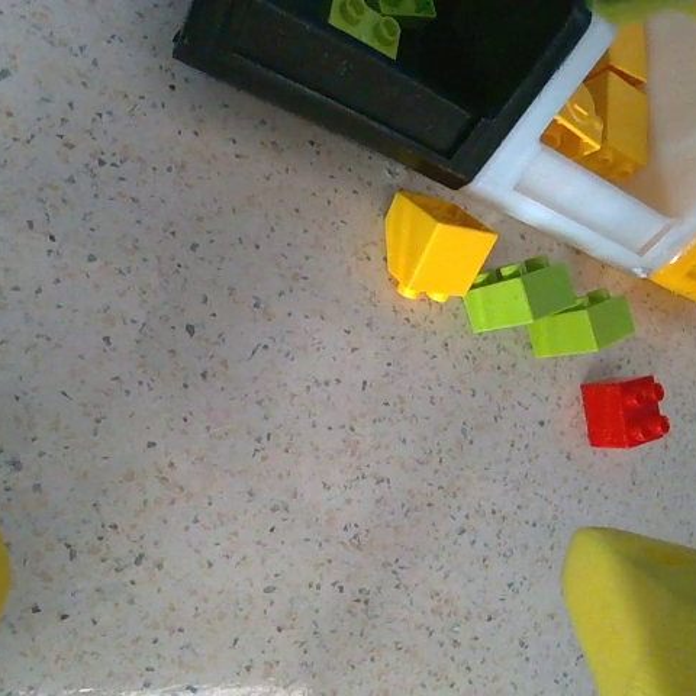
1. Give the up/down error between the gripper's forward axis and the yellow brick located at (x=435, y=244), measured in the wrist camera view. Give it in cm.
up: 1.1 cm
2. how far is the hand from the red brick located at (x=624, y=413) at the finger tips
Give it in cm.
23.8 cm
3. How far from the camera would you say the yellow brick located at (x=435, y=244) is, in cm?
21.2 cm
4. Exercise: find the lateral displacement from the fingertips to the yellow brick located at (x=435, y=244). Give it in cm.
right: 5.6 cm
